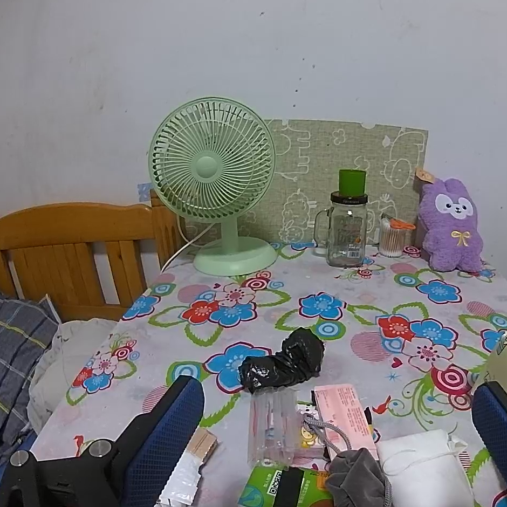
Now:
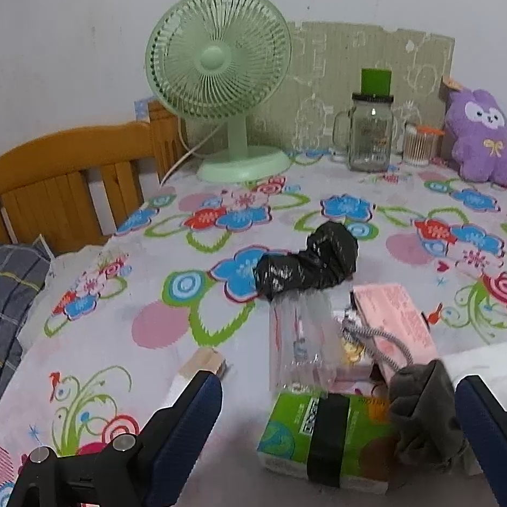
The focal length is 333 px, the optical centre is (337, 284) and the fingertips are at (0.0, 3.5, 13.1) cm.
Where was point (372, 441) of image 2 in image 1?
[318, 501]
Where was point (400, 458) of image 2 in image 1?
out of view
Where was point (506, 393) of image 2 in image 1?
[425, 471]
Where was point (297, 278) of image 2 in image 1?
[272, 376]
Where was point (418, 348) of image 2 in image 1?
[357, 437]
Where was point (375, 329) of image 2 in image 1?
[326, 422]
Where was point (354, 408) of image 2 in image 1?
[306, 478]
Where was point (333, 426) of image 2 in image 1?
[290, 490]
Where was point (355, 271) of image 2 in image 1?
[320, 370]
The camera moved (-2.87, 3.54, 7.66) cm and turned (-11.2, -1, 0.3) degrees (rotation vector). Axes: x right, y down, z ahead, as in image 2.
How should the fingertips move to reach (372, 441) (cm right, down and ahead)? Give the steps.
Same point in image 1: (318, 501)
Lens distortion: too large to triangulate
Depth by eye ≈ 16.0 cm
Right of the camera ≈ 1.8 cm
Down from the camera ≈ 8.2 cm
Offset = (right, down, depth) - fingertips = (1.8, 8.2, 16.0) - (0.0, 3.5, 13.1) = (1.8, 4.7, 2.9) cm
Would closing now pinch that exact spot? no
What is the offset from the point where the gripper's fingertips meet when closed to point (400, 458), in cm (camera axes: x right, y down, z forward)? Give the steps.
Same point in image 1: out of view, so can't triangulate
Depth by eye ≈ 14.7 cm
Right of the camera ≈ 3.1 cm
Down from the camera ≈ 8.6 cm
Offset = (right, down, depth) - fingertips = (3.1, 8.6, 14.7) - (0.0, 3.5, 13.1) = (3.1, 5.1, 1.6) cm
Would closing now pinch that exact spot? no
